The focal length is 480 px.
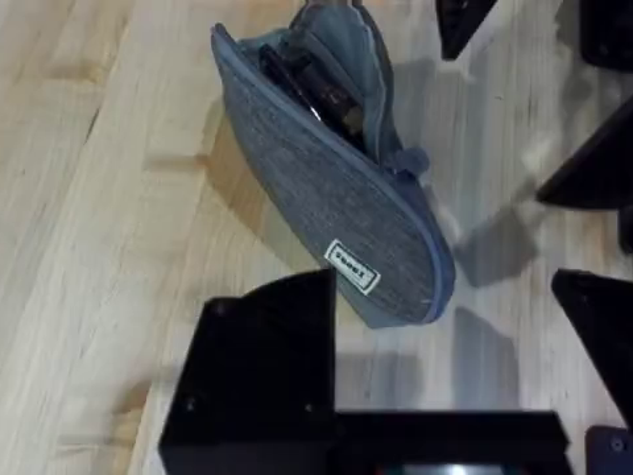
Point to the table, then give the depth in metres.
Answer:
(38, 198), 0.345 metres

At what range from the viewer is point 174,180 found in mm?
355

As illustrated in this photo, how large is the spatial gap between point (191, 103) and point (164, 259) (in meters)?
0.126

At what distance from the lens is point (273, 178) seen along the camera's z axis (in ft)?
1.012

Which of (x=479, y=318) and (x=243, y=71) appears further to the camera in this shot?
(x=479, y=318)

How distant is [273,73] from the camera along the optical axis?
1.096 feet

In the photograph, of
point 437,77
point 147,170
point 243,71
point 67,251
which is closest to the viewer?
point 243,71

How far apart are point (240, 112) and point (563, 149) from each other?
0.262 meters

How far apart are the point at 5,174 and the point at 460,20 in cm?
31.9

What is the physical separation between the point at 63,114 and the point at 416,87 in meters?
0.273

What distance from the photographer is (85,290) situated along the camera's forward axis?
32.6 cm

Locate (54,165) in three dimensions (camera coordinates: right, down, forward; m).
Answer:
(-0.188, -0.052, 0.354)

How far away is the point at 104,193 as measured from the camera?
34.9cm

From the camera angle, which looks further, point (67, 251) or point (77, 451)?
point (67, 251)

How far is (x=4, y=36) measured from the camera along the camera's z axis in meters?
0.387

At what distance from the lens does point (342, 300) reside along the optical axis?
33.1 cm

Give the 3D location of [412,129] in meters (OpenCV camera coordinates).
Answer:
(0.076, -0.086, 0.380)

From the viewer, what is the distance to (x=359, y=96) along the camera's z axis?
13.38 inches
